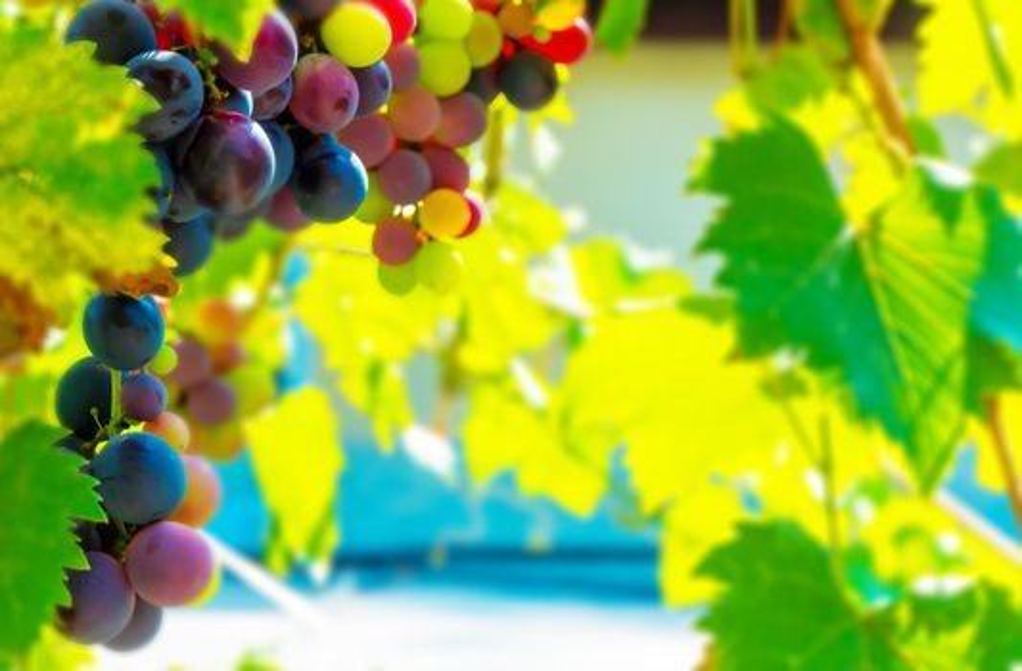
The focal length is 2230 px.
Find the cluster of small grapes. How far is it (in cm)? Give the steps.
Position in the image: (133, 482)
Endpoints: (121, 298), (140, 643)
Size in pixels = sqrt((140 - 121)^2 + (643 - 298)^2) = 346 px
Actual size ≈ 7.6 cm
Distance = focal length * actual size / size in pixels = 2230 * 7.6 / 346 = 49.0 cm
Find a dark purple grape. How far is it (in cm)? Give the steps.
Position in the image: (229, 163)
Endpoints: (227, 213), (231, 112)
Size in pixels = sqrt((231 - 227)^2 + (213 - 112)^2) = 101 px
Actual size ≈ 2.1 cm
Distance = focal length * actual size / size in pixels = 2230 * 2.1 / 101 = 46.4 cm
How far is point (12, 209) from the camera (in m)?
0.449
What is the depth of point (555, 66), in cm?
54.4
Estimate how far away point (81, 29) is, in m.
0.469
